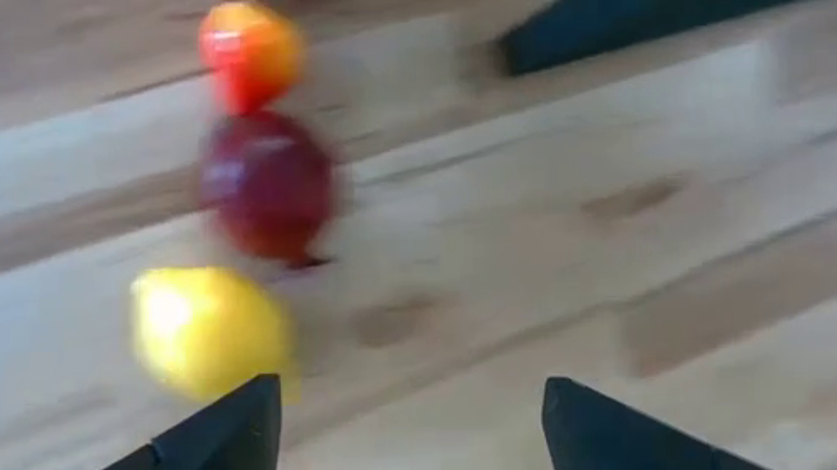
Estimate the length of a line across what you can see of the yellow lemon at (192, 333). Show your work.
Real size ≈ 6.1 cm
Edge pixels: (132, 335), (295, 332)
Size in pixels = √((295 − 132)² + (335 − 332)²) = 163 px
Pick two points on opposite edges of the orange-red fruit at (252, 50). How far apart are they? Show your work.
Real size ≈ 3.2 cm
Edge pixels: (210, 69), (296, 31)
Size in pixels = √((296 − 210)² + (69 − 31)²) = 94 px
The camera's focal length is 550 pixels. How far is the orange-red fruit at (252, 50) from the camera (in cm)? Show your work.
Depth = focal length × real size / size in pixels = 550 × 3.2 / 94 = 18.7 cm
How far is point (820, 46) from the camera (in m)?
0.249
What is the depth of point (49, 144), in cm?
18.4
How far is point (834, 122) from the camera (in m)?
0.258
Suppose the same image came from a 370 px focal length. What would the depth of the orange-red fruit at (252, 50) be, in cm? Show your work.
Depth = focal length × real size / size in pixels = 370 × 3.2 / 94 = 12.6 cm
